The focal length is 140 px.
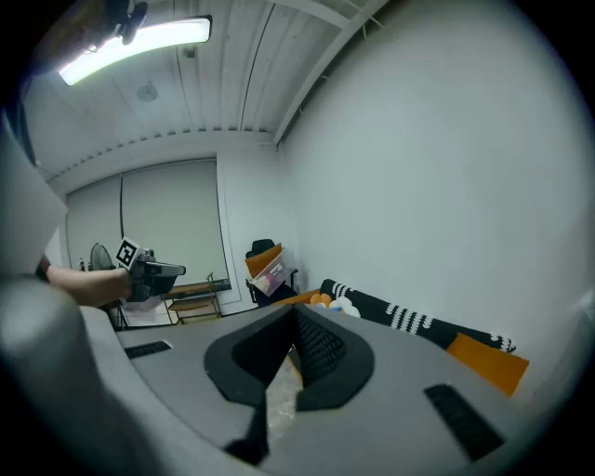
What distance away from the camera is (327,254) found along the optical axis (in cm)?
151.7

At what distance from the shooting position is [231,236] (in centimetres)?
197.5

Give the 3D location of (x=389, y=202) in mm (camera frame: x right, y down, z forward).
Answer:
(597, -215, 810)

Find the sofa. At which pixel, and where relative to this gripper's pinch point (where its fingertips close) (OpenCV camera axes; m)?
(409, 320), offset (0.698, 0.473, 0.544)

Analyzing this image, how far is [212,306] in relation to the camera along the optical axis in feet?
5.394

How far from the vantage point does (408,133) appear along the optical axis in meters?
0.582

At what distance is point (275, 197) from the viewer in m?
2.227

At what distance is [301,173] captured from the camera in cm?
182.2

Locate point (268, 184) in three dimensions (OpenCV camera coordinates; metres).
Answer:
(-0.479, -0.827, 2.189)

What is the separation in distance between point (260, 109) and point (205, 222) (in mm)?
1866

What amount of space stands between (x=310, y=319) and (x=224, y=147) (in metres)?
2.586

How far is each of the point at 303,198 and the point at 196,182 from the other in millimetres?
1742

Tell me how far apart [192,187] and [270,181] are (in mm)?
1267

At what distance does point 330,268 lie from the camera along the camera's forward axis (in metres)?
1.502

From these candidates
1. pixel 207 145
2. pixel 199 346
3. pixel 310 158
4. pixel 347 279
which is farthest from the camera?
pixel 207 145

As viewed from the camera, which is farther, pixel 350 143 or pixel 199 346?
pixel 350 143

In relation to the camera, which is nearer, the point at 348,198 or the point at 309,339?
the point at 309,339

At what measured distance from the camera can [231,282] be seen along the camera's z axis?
1.952 metres
